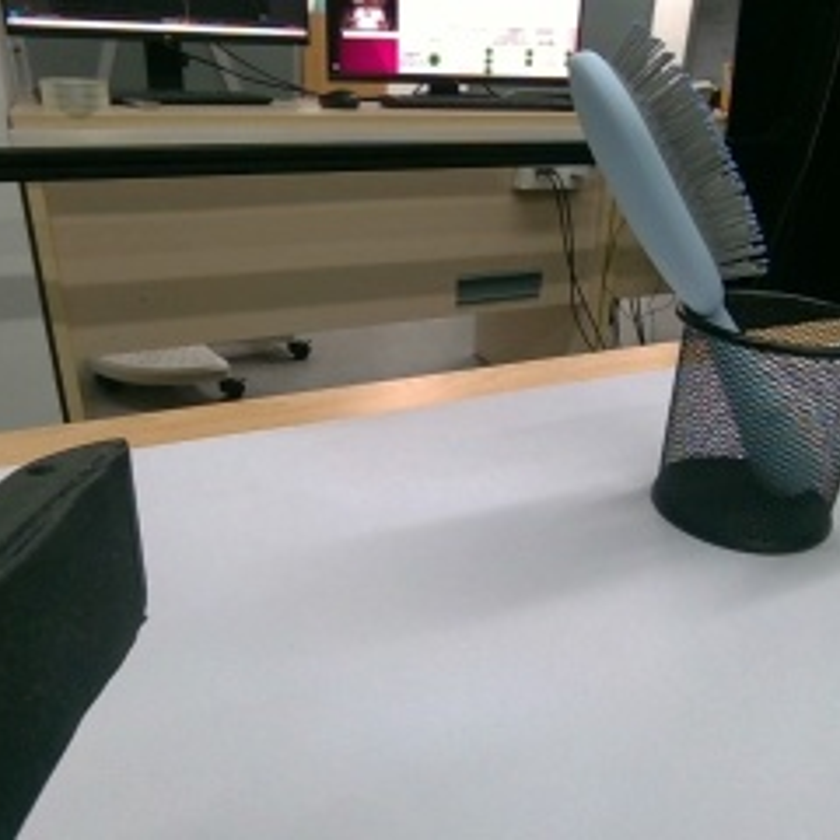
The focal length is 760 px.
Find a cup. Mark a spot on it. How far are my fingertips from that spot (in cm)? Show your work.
Where the fingertips would meet: pixel (485, 470), depth ≈ 11.4 cm
Cup: pixel (771, 379), depth ≈ 30.5 cm
Forward = object depth - fingertip depth = 30.5 - 11.4 = 19.1 cm
Right of the fingertips ≈ 13.2 cm
Down from the fingertips ≈ -2.4 cm
Total distance = sqrt(forward^2 + right^2 + down^2) = sqrt(19.1^2 + 13.2^2 + (-2.4)^2) = 23.3 cm
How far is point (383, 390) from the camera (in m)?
0.556
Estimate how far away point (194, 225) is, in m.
1.375
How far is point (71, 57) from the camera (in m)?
1.906
